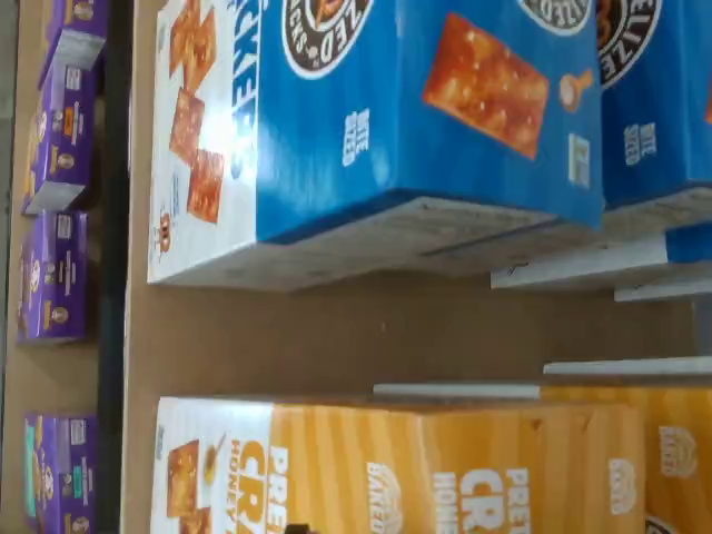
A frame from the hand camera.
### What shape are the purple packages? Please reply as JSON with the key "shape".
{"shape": "rectangular box"}

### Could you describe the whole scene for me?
The picture is turned on its side and shows packaged snack boxes on tan shelf surfaces. Blue boxes and orange-yellow boxes with pictures of crackers fill most of the view, with an open gap between them. A row of smaller purple boxes runs along the left side, beyond a dark strip.

### Along the viewing direction, how far away is point [188, 278]? Answer in a sentence.
The estimated depth of point [188, 278] from the camera is 305 mm.

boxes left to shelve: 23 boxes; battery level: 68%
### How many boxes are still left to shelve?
There are 23 boxes left to shelve.

### Compute the depth of point [437, 377] in camera coordinates. Answer in a sentence.
The distance from the camera to point [437, 377] comes out to 415 mm.

### Quick one: depth of the blue box at [389, 112]? Answer in a sentence.
The blue box at [389, 112] lies at roughly 158 mm from the camera.

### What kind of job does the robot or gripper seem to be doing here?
Handling or stocking boxed snacks

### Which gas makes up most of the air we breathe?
Nitrogen

